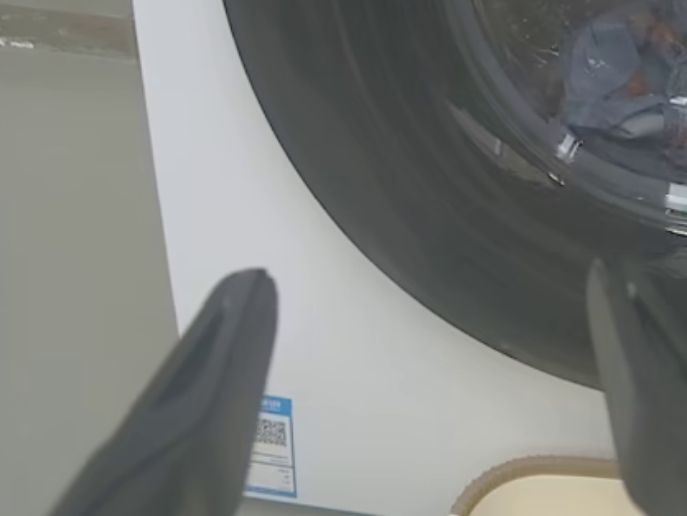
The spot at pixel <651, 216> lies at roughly 16.5 inches from the camera.
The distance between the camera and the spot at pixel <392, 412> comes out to 21.8 inches.
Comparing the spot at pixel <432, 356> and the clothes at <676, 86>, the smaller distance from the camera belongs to the clothes at <676, 86>.
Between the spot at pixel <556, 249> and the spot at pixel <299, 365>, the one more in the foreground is the spot at pixel <556, 249>.
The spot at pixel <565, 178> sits 16.6 inches from the camera.
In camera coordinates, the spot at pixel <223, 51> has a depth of 16.8 inches.
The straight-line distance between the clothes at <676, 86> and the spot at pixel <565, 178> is 3.6 inches.
